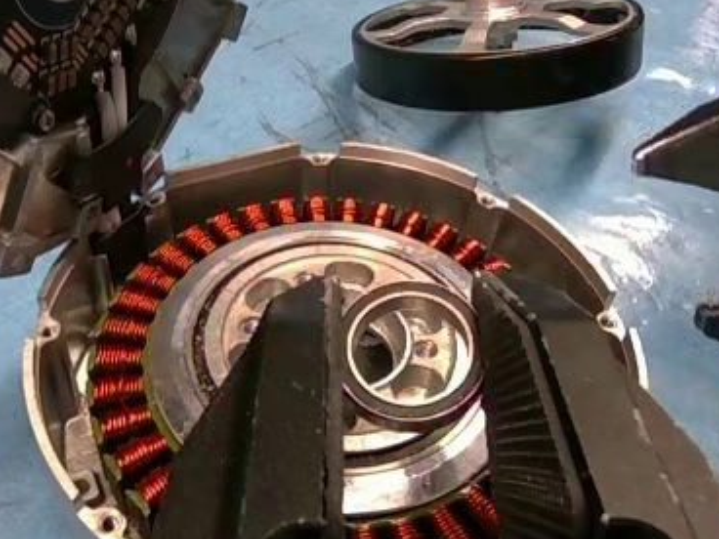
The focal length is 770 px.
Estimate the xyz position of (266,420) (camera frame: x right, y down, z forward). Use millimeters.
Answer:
(-9, 14, 71)

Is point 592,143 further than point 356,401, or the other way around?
point 592,143

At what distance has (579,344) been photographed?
80 mm

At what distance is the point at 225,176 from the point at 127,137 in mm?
26

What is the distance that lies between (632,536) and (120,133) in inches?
3.86

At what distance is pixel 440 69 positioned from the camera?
0.199 meters

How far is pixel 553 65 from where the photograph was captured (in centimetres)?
19.5

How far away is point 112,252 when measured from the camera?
0.441 ft

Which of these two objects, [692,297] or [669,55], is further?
[669,55]

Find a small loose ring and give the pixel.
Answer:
(415, 354)

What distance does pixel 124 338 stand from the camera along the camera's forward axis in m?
0.124

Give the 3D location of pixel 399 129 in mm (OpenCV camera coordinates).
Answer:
(11, -41, 225)

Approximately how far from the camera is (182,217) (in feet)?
0.487

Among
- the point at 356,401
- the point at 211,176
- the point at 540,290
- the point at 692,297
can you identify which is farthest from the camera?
the point at 692,297

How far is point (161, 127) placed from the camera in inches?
5.49

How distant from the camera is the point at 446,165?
15.1 cm

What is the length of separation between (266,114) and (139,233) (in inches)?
3.68

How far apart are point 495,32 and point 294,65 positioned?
6.8 centimetres
